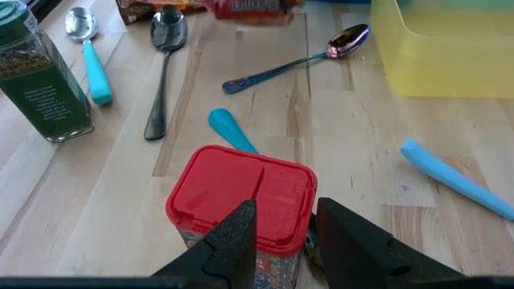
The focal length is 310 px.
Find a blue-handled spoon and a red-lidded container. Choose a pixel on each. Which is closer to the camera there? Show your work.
Blue-handled spoon: at (348, 39), depth ~ 33.6 cm
Red-lidded container: at (230, 176), depth ~ 14.9 cm
Depths: 14.9 < 33.6
Closer: red-lidded container
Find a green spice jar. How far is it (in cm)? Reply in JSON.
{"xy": [25, 67], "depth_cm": 22.2}
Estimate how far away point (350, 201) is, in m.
0.230
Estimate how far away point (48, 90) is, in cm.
24.1
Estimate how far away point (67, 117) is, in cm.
26.3
